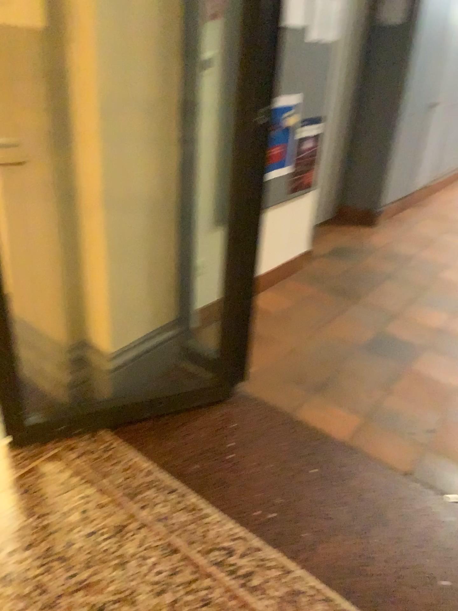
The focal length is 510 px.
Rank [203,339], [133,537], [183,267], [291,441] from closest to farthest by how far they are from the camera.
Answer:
[133,537]
[291,441]
[183,267]
[203,339]

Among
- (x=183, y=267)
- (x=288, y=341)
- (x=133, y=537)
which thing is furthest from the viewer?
(x=288, y=341)

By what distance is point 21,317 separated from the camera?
2.20 metres

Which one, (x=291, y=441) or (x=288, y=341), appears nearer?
(x=291, y=441)

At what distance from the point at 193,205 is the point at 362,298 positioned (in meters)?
1.72

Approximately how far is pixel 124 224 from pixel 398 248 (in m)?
2.72

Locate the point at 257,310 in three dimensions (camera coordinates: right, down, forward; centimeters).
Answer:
(17, 7, 292)

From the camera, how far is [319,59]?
2.80m

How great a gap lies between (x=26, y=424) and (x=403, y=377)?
1.68 m

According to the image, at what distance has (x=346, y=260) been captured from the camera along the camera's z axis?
3688mm

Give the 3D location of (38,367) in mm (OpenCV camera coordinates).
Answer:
(-690, 249, 1848)

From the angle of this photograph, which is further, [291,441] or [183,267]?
[183,267]

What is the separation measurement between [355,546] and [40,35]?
1.89 metres

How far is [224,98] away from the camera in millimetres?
1655

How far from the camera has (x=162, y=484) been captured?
5.80 ft

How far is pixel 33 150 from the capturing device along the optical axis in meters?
1.83

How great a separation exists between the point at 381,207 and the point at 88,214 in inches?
130

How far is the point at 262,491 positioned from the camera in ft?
5.79

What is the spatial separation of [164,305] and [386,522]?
1.25 metres

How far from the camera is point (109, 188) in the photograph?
5.89 feet

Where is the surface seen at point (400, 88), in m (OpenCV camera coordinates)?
(1.36, -1.66, 4.00)

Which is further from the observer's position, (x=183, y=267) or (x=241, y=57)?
(x=183, y=267)

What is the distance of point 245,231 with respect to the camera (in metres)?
1.88
